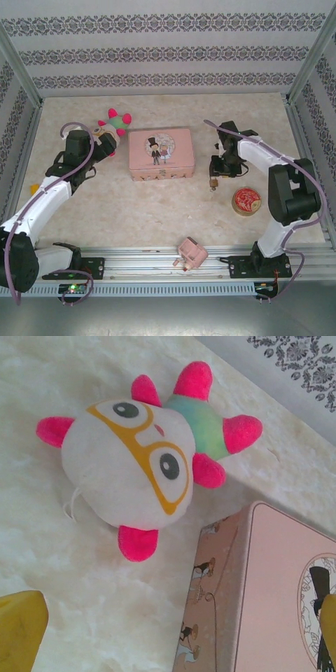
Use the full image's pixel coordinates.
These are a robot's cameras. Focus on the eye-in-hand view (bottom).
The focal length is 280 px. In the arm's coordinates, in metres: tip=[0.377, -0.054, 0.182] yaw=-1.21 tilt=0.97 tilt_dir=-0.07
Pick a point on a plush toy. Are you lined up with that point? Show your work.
Plush toy: at (130, 462)
Going straight down, the gripper lands at: (79, 614)
Error right in the picture ≈ 0.006 m
Error up in the picture ≈ 0.104 m
Picture right, in the arm's axes = (cos(yaw), sin(yaw)) = (cos(-1.21), sin(-1.21)) = (0.353, -0.936)
Picture up, in the arm's axes = (-sin(yaw), cos(yaw)) = (0.936, 0.353)
Move = error right × picture right + error up × picture up = 0.006 × (0.353, -0.936) + 0.104 × (0.936, 0.353) = (0.099, 0.031) m
Target = tip + move = (0.377, -0.054) + (0.099, 0.031) = (0.476, -0.023) m
Length of the move = √(0.099² + 0.031²) = 0.104 m
Lined up (within 0.02 m)? 0.104 ≥ 0.02, so no
